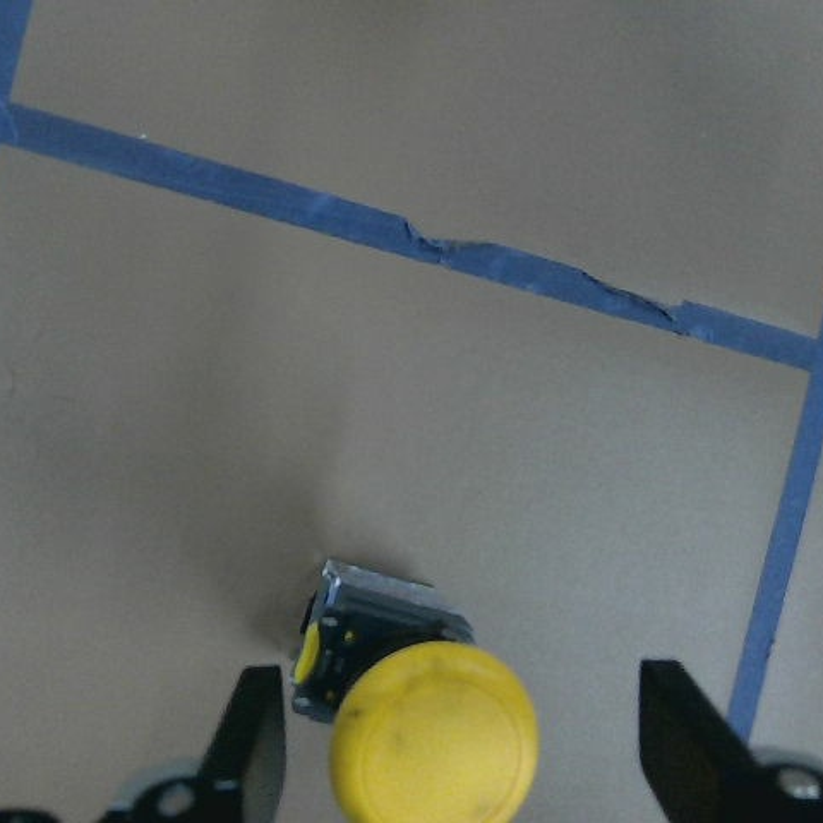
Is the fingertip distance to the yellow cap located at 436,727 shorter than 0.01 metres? no
